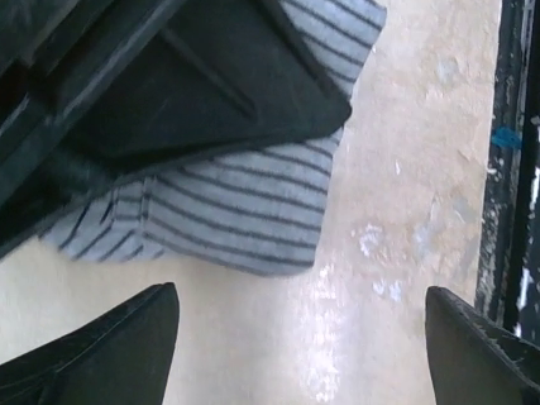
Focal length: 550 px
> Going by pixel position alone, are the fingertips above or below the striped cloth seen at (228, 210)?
Below.
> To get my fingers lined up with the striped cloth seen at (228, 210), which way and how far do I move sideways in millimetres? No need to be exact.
left: 23
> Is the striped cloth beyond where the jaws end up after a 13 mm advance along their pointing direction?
Yep.
